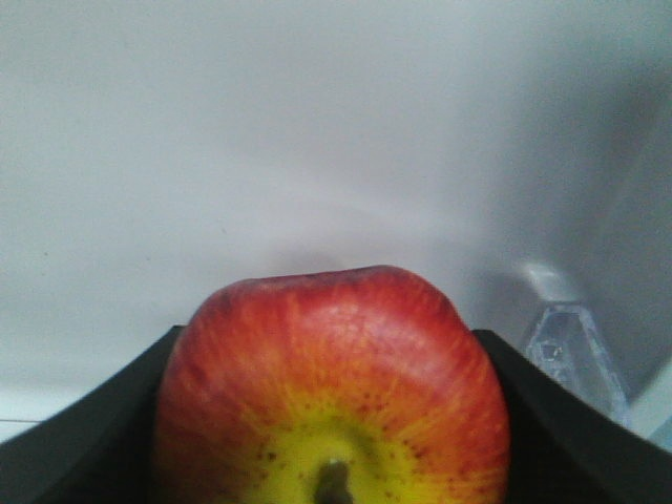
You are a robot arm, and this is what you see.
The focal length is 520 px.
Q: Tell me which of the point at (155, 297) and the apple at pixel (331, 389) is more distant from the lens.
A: the point at (155, 297)
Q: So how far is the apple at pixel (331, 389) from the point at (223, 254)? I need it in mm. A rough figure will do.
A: 68 mm
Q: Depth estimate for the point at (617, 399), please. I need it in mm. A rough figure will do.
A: 129 mm
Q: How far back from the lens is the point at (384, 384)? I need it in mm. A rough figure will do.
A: 83 mm
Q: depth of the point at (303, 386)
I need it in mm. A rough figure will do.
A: 83 mm
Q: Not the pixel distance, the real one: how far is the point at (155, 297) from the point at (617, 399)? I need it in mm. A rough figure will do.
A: 124 mm
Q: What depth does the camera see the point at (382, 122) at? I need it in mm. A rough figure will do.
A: 127 mm
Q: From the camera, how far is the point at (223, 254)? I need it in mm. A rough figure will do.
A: 142 mm
